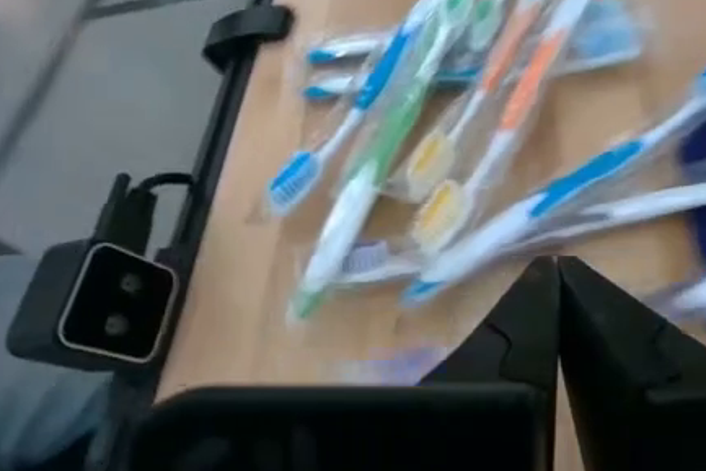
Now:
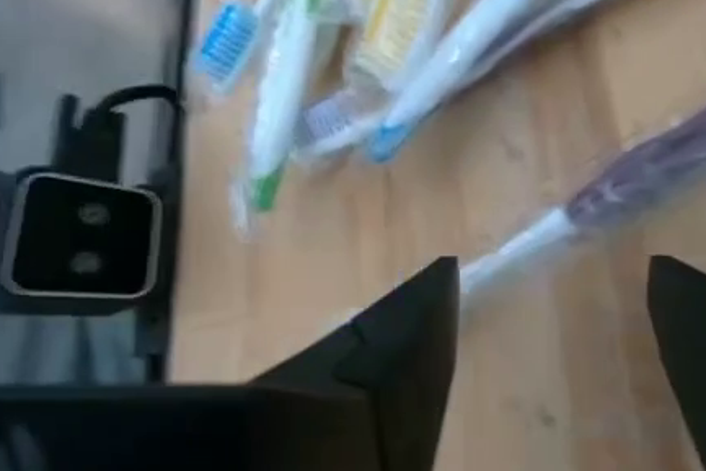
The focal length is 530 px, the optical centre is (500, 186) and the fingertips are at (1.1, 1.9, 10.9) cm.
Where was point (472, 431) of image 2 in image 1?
out of view
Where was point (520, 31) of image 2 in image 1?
[523, 242]
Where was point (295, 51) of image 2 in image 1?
[358, 208]
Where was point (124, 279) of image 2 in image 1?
[138, 344]
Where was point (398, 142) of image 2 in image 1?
[430, 294]
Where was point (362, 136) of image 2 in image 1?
[392, 278]
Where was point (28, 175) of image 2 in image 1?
[96, 243]
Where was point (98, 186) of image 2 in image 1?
[141, 260]
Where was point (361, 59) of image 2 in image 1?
[417, 233]
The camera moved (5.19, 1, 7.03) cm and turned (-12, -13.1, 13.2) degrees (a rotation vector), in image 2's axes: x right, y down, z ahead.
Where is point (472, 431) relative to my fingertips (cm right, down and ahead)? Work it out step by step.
Same point in image 1: out of view, so can't triangulate
Depth by eye: about 12.8 cm
Right of the camera = (x - centre x) * depth / focal length = (472 - 500) * 12.8 / 530 = -0.7 cm
Down from the camera = (y - centre y) * depth / focal length = (431 - 186) * 12.8 / 530 = 5.9 cm
From the fingertips = (right, down, depth) - fingertips = (-0.7, 5.9, 12.8) - (1.1, 1.9, 10.9) = (-1.8, 4.0, 1.9) cm
Between the fingers? no
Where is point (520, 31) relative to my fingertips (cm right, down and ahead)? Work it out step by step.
Same point in image 1: (523, 242)
Lens distortion: small
With the camera's turn undone = (523, 242) rotated by (12, 13.1, -13.2) degrees = (647, 110)
Disparity in x = 647 - 520 = 127 px
Pixels from centre = 647 - 500 = 147 px
Depth = (focal length * move right - pixels from centre * move ahead) / disparity = (530 * 5.19 - 147 * 7.03) / 127 = (2750.7 - 1033.41) / 127 = 1717.29 / 127 = 13.5 cm
Right of the camera = (x - centre x) * depth / focal length = (520 - 500) * 13.5 / 530 = 0.5 cm
Down from the camera = (y - centre y) * depth / focal length = (31 - 186) * 13.5 / 530 = -3.9 cm
From the fingertips = (right, down, depth) - fingertips = (0.5, -3.9, 13.5) - (1.1, 1.9, 10.9) = (-0.6, -5.8, 2.6) cm
Between the fingers? no
